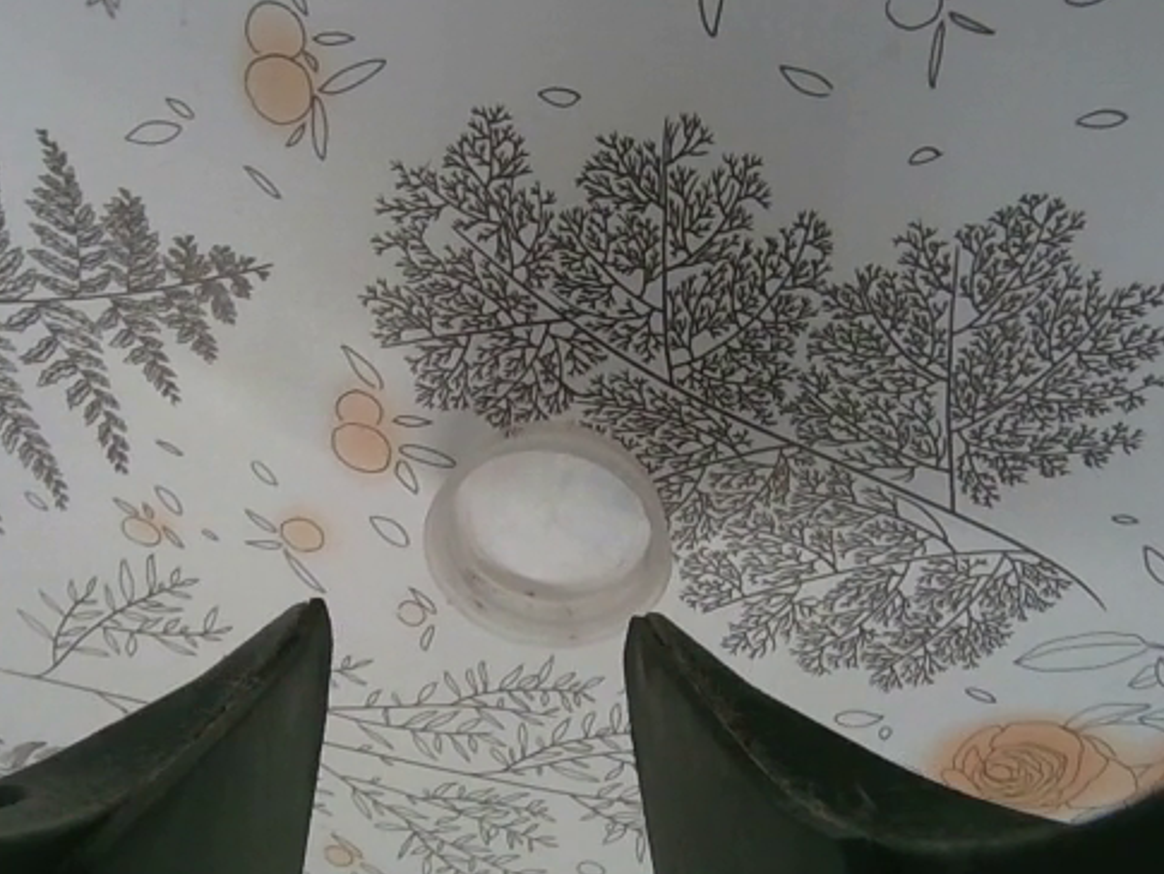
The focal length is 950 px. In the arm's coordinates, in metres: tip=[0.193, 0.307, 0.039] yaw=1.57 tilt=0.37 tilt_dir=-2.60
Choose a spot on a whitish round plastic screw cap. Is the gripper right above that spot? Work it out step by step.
Whitish round plastic screw cap: at (543, 534)
Going straight down, the gripper lands at: (508, 532)
Error right in the picture ≈ 0.007 m
Error up in the picture ≈ 0.000 m
Picture right, in the arm's axes = (cos(yaw), sin(yaw)) = (cos(1.57), sin(1.57)) = (0.001, 1.000)
Picture up, in the arm's axes = (-sin(yaw), cos(yaw)) = (-1.000, 0.001)
Move = error right · picture right + error up · picture up = 0.007 · (0.001, 1.000) + 0.000 · (-1.000, 0.001) = (0.000, 0.007) m
Goal = tip + move = (0.193, 0.307) + (0.000, 0.007) = (0.193, 0.314) m
Distance to move = √(0.000² + 0.007²) = 0.007 m
Lined up (within 0.02 m)? 0.007 < 0.02, so yes
